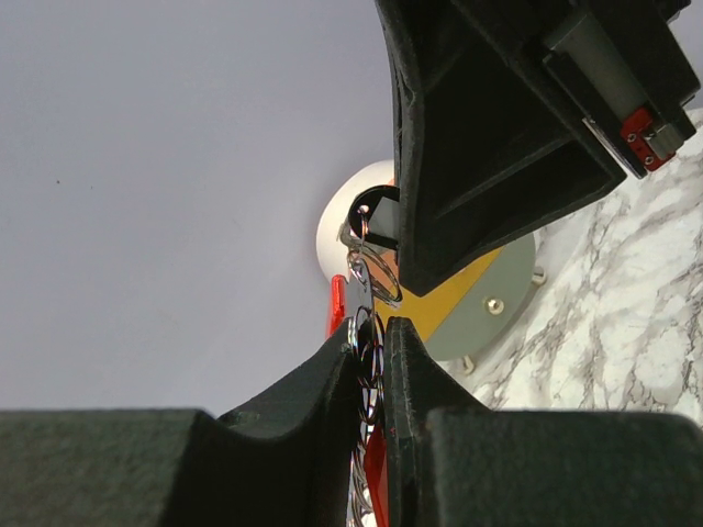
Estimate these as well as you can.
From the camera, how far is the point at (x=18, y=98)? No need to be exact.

21in

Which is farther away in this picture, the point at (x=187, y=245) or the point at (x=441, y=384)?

the point at (x=187, y=245)

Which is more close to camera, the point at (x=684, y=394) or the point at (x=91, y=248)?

the point at (x=684, y=394)

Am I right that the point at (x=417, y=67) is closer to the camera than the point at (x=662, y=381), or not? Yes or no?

yes

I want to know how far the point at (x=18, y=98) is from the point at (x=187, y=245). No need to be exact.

9in

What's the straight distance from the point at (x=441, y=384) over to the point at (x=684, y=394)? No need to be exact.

16in

